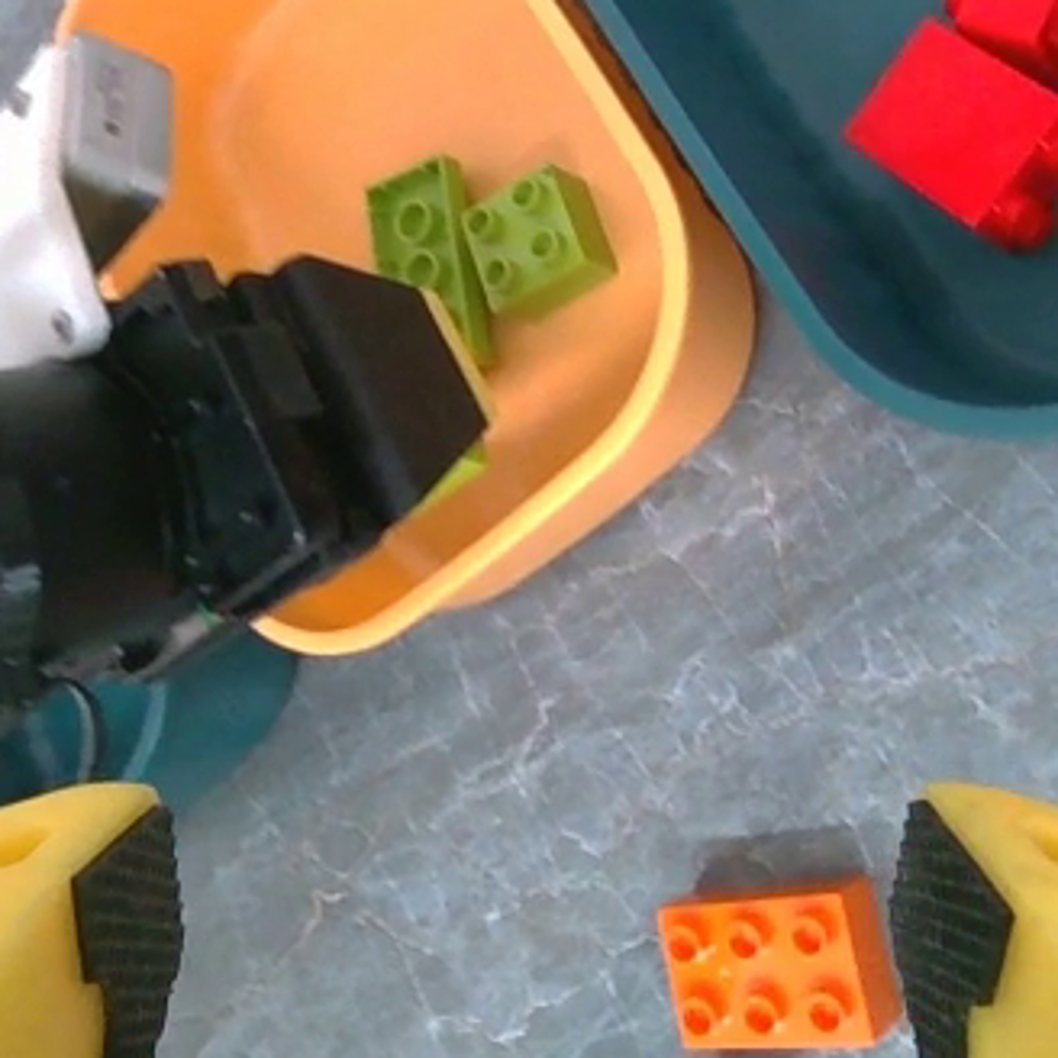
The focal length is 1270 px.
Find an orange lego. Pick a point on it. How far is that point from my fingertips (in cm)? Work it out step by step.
Where the fingertips would meet: pixel (534, 841), depth ≈ 9.3 cm
Orange lego: pixel (782, 966), depth ≈ 28.5 cm
Ahead = object depth - fingertip depth = 28.5 - 9.3 = 19.2 cm
Right of the fingertips ≈ 5.7 cm
Down from the fingertips ≈ 10.1 cm
Straight-line distance = √(ahead² + right² + down²) = √(19.2² + 5.7² + 10.1²) = 22.4 cm
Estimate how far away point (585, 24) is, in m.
0.296
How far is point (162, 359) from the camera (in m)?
0.235
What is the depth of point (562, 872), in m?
0.342
